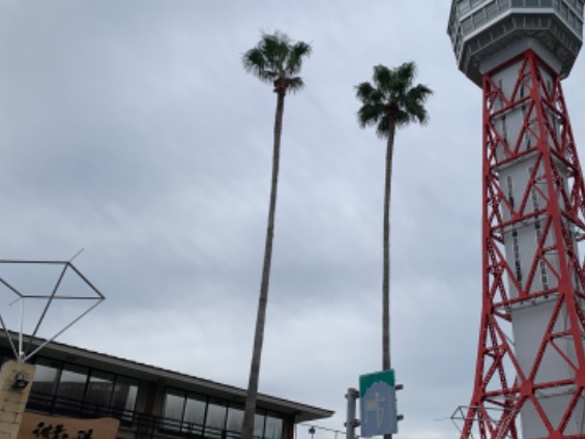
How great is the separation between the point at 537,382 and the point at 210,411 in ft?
96.7

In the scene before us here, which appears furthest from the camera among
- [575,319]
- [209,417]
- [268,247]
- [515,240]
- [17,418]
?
[515,240]

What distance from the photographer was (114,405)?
3021 cm

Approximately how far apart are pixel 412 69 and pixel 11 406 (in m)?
26.4

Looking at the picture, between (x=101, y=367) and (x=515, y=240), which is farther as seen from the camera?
(x=515, y=240)

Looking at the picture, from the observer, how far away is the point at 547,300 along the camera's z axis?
170 ft

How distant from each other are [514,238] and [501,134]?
37.0ft

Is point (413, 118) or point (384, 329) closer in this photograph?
point (384, 329)

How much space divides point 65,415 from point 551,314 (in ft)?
125

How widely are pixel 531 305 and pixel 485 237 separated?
8030mm

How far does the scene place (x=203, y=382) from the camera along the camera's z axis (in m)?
32.3

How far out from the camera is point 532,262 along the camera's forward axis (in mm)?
53482

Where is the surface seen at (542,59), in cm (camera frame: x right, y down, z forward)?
(2489, -1596, 6399)

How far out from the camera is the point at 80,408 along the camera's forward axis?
95.6ft

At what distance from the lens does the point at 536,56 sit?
6323 centimetres

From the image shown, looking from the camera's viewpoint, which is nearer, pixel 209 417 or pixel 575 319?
pixel 209 417

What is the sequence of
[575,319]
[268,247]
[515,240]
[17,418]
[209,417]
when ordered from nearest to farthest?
[17,418], [268,247], [209,417], [575,319], [515,240]

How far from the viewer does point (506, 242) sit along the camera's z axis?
5753 cm

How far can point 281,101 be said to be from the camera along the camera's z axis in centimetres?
3117

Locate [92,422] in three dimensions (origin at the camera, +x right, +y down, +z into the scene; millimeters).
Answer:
(-7211, 7369, 24051)

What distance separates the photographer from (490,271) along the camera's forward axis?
186 feet

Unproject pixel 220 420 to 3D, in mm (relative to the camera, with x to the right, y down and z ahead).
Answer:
(-3687, 10308, 33606)

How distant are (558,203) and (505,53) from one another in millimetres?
19131
